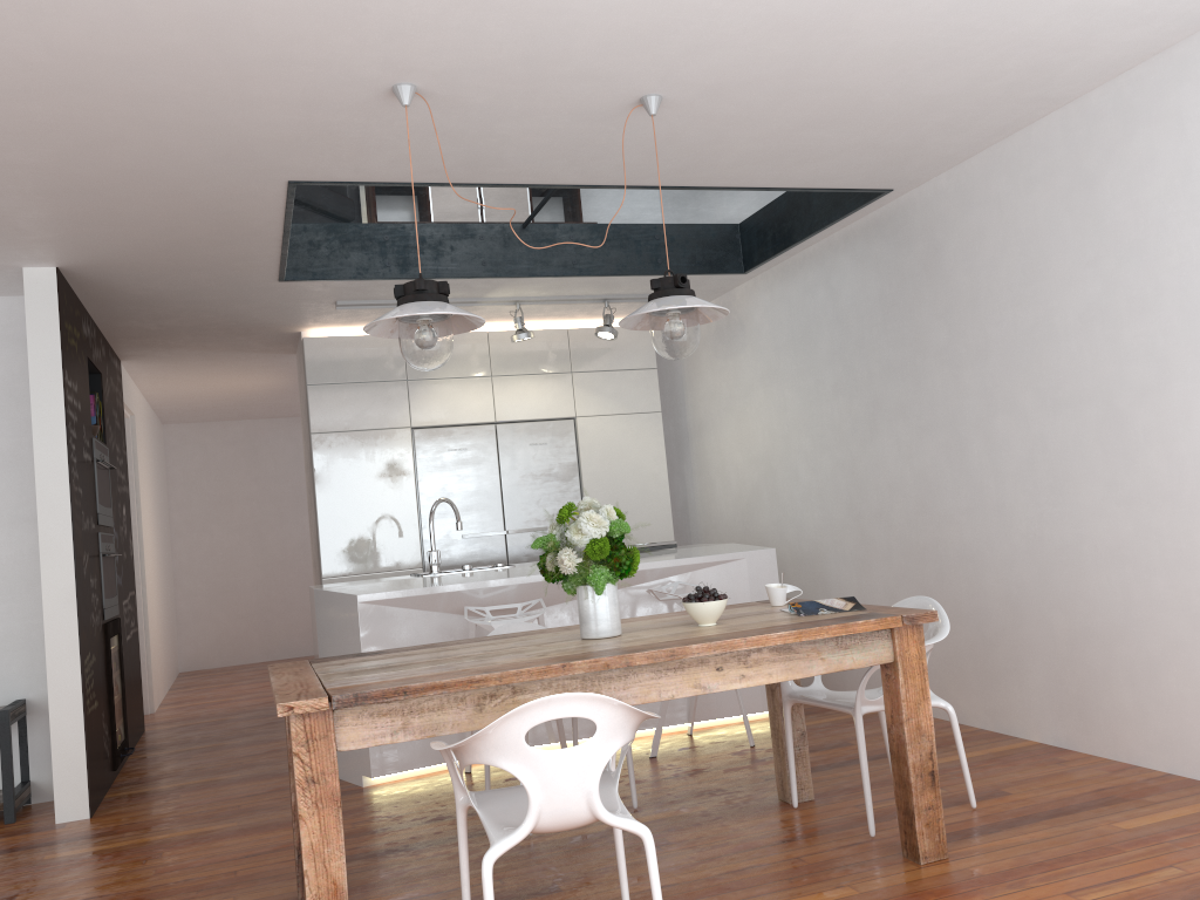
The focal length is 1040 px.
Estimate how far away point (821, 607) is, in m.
3.423
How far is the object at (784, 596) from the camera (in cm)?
372.9
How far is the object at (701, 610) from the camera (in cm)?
331.4
